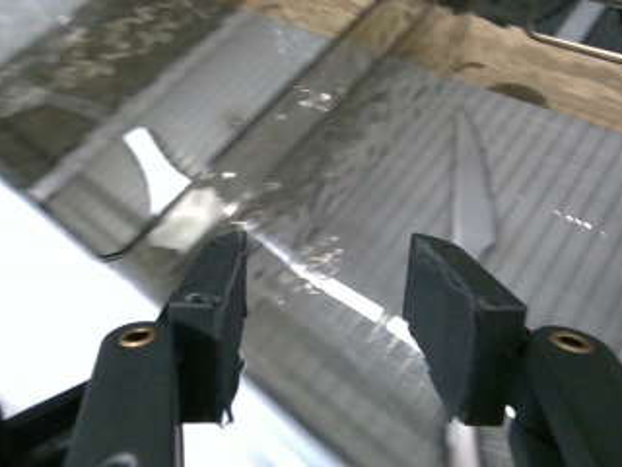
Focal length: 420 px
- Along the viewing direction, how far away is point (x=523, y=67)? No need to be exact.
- It's roughly 11 inches from the lens.
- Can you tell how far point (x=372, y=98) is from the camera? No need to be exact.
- 9 inches from the camera.
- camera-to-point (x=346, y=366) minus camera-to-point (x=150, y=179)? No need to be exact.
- Approximately -3 inches.
